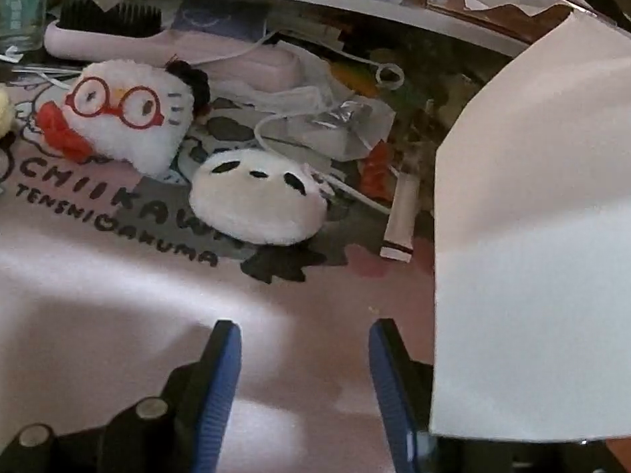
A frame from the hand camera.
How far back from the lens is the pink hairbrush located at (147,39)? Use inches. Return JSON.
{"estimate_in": 9.6}
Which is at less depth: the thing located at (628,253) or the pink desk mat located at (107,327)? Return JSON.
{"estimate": "thing located at (628,253)"}
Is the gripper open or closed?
It's open.
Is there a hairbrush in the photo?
Yes, there is.
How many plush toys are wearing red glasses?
One.
